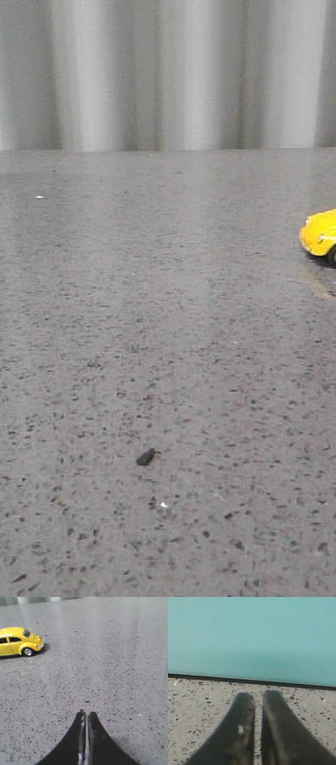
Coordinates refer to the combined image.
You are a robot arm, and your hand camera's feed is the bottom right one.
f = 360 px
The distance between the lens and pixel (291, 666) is 21cm.
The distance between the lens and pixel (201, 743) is 19cm.
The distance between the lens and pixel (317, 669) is 21cm.
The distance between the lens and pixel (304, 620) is 19cm.
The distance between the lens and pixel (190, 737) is 19cm.
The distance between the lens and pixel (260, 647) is 20cm.
